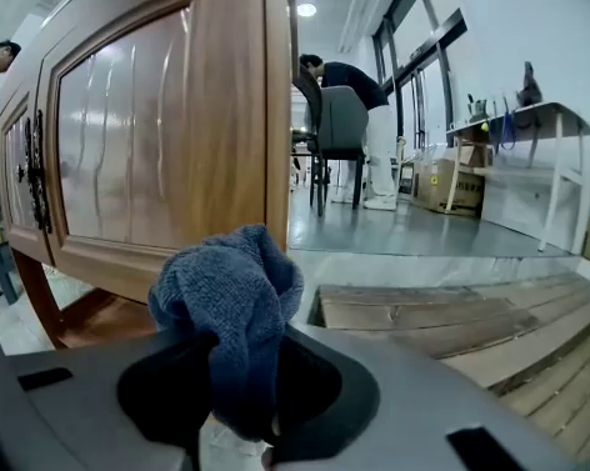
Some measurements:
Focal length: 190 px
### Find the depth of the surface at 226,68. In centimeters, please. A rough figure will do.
7 cm or so.

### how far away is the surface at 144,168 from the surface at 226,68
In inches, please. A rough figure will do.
That's roughly 3 in.

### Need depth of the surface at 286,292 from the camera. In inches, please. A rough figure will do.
4 in.

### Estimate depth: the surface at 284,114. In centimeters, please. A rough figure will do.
The camera is 8 cm from the surface at 284,114.

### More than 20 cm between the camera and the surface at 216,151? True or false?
False.

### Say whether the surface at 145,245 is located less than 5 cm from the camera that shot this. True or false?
False.

